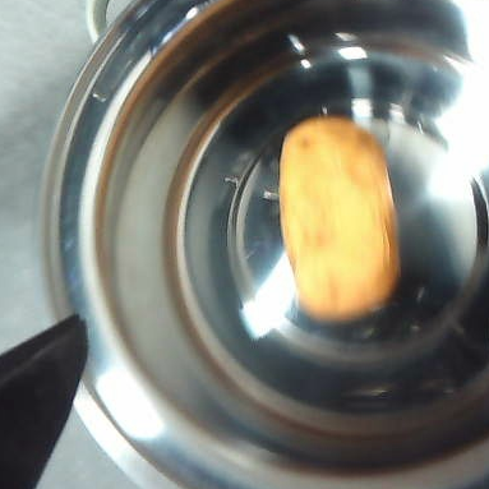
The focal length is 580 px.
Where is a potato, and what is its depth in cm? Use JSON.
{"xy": [337, 213], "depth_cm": 24.5}
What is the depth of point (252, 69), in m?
0.283
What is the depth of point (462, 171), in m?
0.306
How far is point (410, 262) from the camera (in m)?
0.306
